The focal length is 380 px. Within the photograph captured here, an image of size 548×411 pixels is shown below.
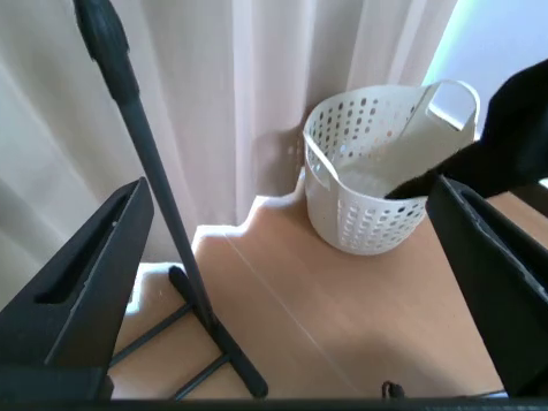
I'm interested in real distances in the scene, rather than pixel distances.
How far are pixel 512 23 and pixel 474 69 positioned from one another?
159 mm

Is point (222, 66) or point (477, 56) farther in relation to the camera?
point (477, 56)

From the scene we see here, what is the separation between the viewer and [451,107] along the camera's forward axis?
127.9 cm

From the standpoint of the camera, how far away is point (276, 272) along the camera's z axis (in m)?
1.076

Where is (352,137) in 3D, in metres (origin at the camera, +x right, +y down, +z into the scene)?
(0.241, -0.210, 1.167)

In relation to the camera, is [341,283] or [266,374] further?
[341,283]

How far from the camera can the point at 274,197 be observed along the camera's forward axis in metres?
1.219

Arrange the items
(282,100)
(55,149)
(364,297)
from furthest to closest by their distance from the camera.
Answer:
(364,297), (282,100), (55,149)

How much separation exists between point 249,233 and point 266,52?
55.5cm

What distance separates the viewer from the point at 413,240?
45.23 inches

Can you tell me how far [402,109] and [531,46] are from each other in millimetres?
361

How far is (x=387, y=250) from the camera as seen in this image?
3.577 feet

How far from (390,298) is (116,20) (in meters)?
0.954

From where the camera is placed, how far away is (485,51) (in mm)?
1103

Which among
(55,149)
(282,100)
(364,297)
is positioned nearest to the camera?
(55,149)

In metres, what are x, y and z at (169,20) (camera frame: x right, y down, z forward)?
(-0.168, -0.298, 0.597)

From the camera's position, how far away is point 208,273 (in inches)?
42.06

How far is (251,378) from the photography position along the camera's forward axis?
886 mm

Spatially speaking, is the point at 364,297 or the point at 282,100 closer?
the point at 282,100

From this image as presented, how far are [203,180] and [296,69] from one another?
0.347 m

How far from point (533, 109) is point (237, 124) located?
0.523 m

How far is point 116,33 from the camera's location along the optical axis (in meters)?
0.300

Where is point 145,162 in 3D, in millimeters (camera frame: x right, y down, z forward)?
(-144, -48, 418)
